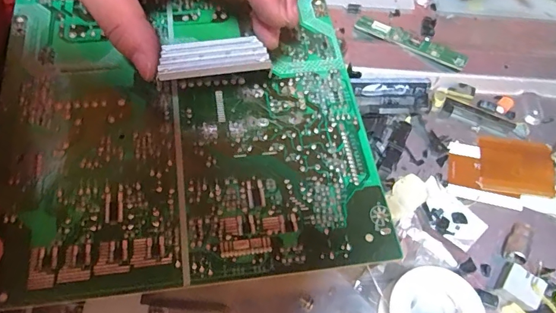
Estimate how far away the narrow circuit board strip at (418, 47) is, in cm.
27.7
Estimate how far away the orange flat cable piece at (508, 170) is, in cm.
24.6
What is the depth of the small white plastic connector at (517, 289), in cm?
21.5
